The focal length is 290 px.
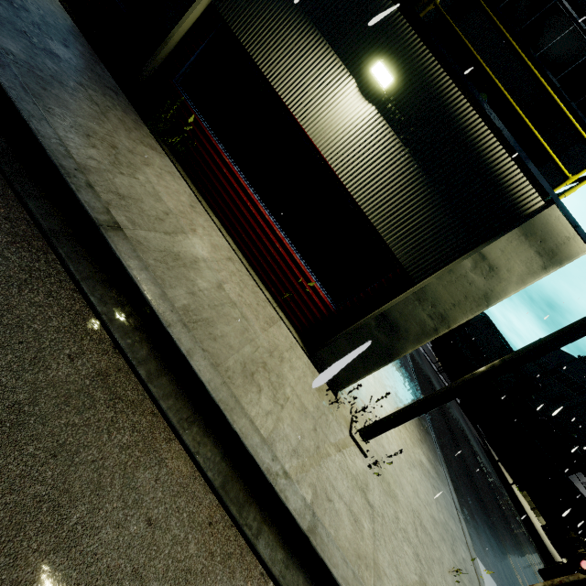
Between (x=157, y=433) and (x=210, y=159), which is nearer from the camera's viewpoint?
(x=157, y=433)

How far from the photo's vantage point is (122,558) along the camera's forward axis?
1.98 meters

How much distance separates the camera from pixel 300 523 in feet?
10.1

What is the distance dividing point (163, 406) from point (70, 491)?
3.04 feet

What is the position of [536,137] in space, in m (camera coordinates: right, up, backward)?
(4.08, 2.60, -4.92)

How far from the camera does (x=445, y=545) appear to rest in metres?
5.90

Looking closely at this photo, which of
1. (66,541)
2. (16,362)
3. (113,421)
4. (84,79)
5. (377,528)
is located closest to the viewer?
(66,541)

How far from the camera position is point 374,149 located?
216 inches

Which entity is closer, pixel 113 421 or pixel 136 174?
pixel 113 421

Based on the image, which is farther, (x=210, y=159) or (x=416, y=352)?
(x=416, y=352)

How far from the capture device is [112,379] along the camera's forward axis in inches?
104

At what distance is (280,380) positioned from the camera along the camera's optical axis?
447 centimetres

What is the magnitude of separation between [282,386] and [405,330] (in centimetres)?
268

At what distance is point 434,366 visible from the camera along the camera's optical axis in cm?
3834

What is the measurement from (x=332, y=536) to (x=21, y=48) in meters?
7.51

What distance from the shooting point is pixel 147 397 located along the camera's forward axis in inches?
111

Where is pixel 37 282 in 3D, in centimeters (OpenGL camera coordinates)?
(-228, 9, -262)

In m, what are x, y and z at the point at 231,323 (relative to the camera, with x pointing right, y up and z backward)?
(-0.90, -0.45, -4.28)

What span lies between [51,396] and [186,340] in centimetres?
127

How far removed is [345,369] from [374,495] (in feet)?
7.04

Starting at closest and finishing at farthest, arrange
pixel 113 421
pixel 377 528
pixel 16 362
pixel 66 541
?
pixel 66 541 → pixel 16 362 → pixel 113 421 → pixel 377 528

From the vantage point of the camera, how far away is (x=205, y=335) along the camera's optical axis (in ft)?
12.0

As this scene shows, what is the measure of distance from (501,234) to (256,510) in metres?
5.44
